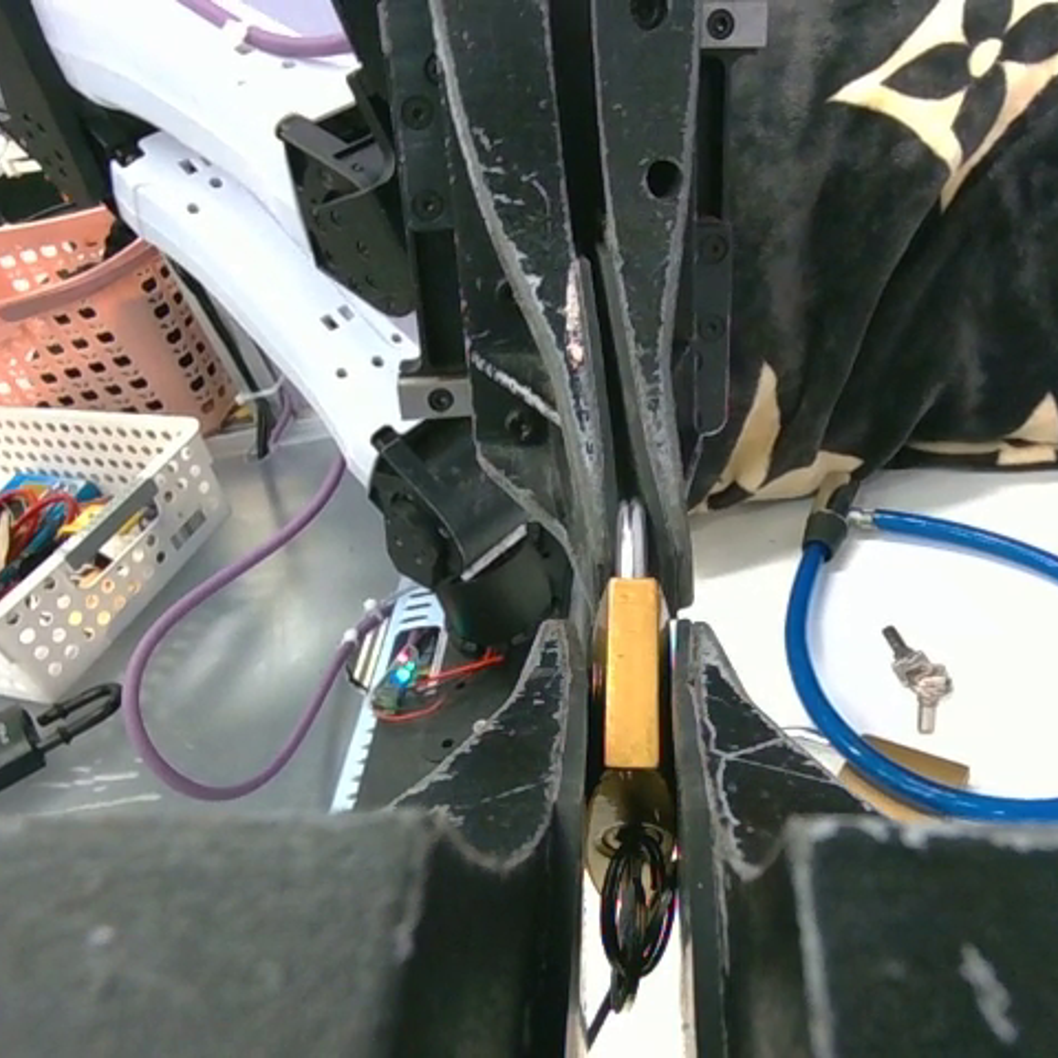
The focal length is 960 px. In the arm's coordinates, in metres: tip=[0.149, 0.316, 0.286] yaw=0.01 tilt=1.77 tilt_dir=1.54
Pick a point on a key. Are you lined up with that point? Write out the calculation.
Key: at (924, 677)
Where the gripper would land if it went straight down: (639, 639)
Gap right in the picture: about 0.086 m
Gap up in the picture: about 0.214 m (measured in the arm's xy plane; from this camera angle, the point appears below the landing spot)
Picture right, in the arm's axes = (cos(yaw), sin(yaw)) = (cos(0.01), sin(0.01)) = (1.000, 0.010)
Picture up, in the arm's axes = (-sin(yaw), cos(yaw)) = (-0.010, 1.000)
Move = gap right * picture right + gap up * picture up = 0.086 * (1.000, 0.010) + 0.214 * (-0.010, 1.000) = (0.084, 0.215) m
Goal = tip + move = (0.149, 0.316) + (0.084, 0.215) = (0.233, 0.531) m
Length of the move = sqrt(0.084^2 + 0.215^2) = 0.231 m
Lined up (within 0.02 m)? 0.231 >= 0.02, so no
